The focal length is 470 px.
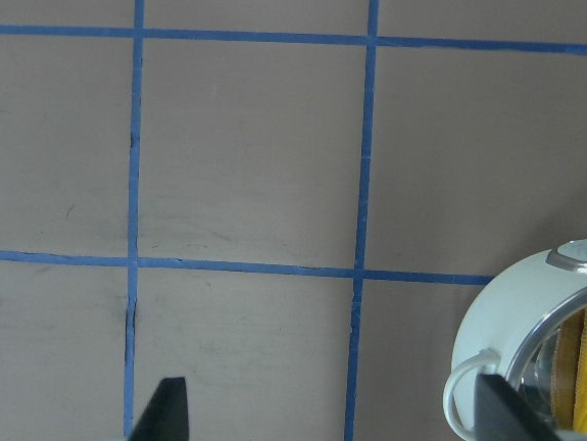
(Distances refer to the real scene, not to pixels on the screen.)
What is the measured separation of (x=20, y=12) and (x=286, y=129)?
0.995ft

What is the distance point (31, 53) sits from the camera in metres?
0.491

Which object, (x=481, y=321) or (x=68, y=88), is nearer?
(x=481, y=321)

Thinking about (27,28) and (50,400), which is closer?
(27,28)

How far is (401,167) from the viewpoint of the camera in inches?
19.06

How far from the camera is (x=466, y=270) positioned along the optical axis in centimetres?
49.0

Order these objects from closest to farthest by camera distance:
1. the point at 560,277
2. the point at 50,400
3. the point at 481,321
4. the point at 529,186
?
the point at 560,277 < the point at 481,321 < the point at 529,186 < the point at 50,400

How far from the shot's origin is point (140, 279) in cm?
50.6

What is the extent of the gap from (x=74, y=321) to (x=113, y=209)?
130mm

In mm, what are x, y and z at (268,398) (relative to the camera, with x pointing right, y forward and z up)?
(-26, 511, -192)

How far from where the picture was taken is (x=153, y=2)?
1.578ft

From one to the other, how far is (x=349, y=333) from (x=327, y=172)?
0.563 ft

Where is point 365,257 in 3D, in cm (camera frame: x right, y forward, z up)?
(7.6, 49.3, -3.9)

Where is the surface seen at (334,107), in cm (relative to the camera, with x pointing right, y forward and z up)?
(4.2, 48.2, 11.5)

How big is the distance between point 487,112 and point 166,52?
33.3 centimetres

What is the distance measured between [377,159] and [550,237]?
0.194 meters

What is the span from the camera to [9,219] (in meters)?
0.507

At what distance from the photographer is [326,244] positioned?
49.4cm

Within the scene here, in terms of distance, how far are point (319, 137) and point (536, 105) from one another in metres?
0.220

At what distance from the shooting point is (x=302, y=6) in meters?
0.475

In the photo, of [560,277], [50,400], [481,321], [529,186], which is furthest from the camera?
[50,400]

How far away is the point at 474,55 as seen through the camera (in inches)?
18.56
